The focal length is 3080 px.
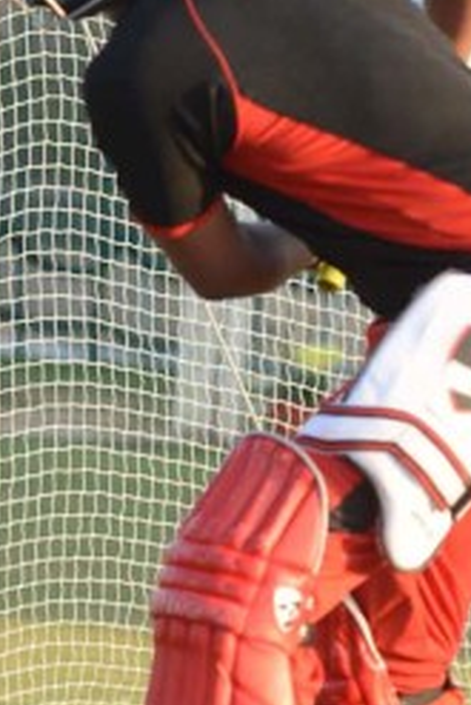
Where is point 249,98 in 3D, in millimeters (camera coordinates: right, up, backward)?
(20, 357, -4343)

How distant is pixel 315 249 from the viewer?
15.3ft

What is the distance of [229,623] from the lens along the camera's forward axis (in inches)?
166

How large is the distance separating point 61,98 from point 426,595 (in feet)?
25.1

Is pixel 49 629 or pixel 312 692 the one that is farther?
pixel 49 629

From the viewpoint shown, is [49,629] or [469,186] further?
[49,629]

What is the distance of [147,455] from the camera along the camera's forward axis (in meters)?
14.7

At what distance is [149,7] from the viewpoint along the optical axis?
4374 mm

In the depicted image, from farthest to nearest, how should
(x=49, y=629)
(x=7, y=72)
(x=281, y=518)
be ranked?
(x=7, y=72) → (x=49, y=629) → (x=281, y=518)

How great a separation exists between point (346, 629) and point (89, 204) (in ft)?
34.0

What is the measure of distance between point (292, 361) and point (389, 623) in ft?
29.6

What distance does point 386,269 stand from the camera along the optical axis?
15.1 feet

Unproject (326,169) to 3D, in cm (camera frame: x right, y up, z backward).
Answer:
(13, 26, -445)

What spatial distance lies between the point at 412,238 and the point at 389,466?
0.39 metres

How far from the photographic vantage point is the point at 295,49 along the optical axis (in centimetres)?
438

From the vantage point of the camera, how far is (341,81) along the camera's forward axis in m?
4.41

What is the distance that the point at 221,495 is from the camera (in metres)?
4.33

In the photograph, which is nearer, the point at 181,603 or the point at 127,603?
the point at 181,603

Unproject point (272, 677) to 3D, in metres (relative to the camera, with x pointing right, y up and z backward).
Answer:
(0.05, -0.45, -4.25)

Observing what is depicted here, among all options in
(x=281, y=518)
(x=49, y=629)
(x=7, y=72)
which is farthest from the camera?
(x=7, y=72)

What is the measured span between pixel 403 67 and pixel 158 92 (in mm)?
379

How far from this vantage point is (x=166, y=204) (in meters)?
4.45

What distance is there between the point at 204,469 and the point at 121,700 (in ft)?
14.8
